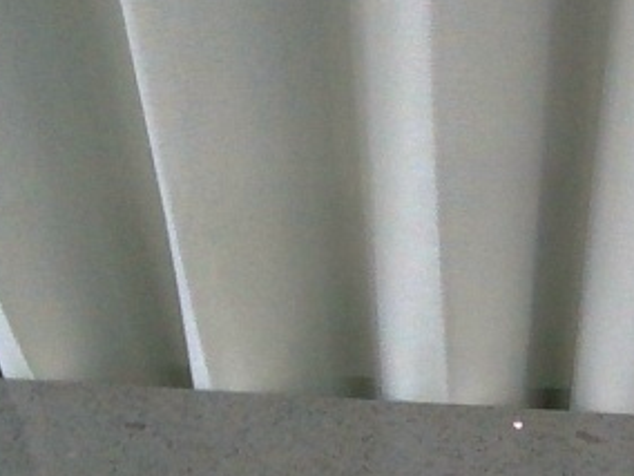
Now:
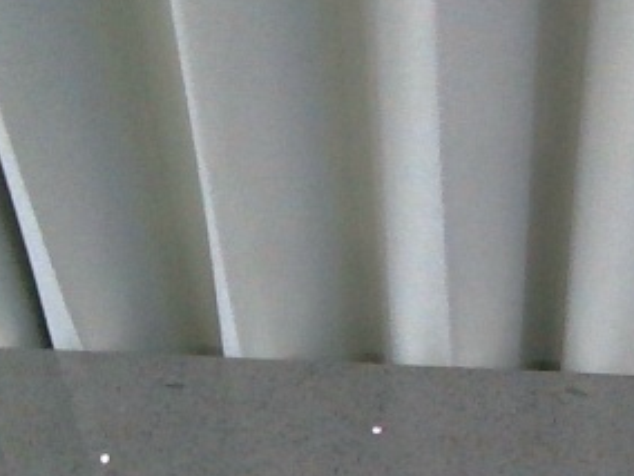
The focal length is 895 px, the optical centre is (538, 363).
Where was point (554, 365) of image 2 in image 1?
[563, 402]
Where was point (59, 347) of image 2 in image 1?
[8, 375]
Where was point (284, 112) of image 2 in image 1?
[256, 119]
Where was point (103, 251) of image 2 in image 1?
[54, 271]
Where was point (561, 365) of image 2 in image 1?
[571, 402]
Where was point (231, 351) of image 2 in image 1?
[200, 383]
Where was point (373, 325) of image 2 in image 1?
[362, 352]
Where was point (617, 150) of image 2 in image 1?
out of view
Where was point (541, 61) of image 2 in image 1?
[554, 63]
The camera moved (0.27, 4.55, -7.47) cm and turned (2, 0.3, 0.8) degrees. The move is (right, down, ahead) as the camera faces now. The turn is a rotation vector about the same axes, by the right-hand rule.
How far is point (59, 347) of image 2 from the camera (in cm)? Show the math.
In image 1: (8, 375)
Lens distortion: small
With the camera's turn undone = (8, 375) rotated by (-2, -0.3, -0.8) degrees = (1, 414)
Shift in y = 414 − 347 = 67 px
Pixels from centre = 414 − 363 = 51 px
Depth = (focal length × move down − pixels from centre × move ahead) ÷ shift = (895 × 4.55 − 51 × (-7.47)) ÷ 67 = (4072.25 − (-380.97)) ÷ 67 = 4453.22 ÷ 67 = 66.5 cm
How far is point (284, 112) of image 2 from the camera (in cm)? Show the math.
In image 1: (256, 119)
Lens distortion: small
With the camera's turn undone = (256, 119) rotated by (-2, -0.3, -0.8) degrees = (250, 156)
Shift in y = 156 − 112 = 44 px
Pixels from centre = 156 − 363 = -207 px
Depth = (focal length × move down − pixels from centre × move ahead) ÷ shift = (895 × 4.55 − (-207) × (-7.47)) ÷ 44 = (4072.25 − 1546.29) ÷ 44 = 2525.96 ÷ 44 = 57.4 cm
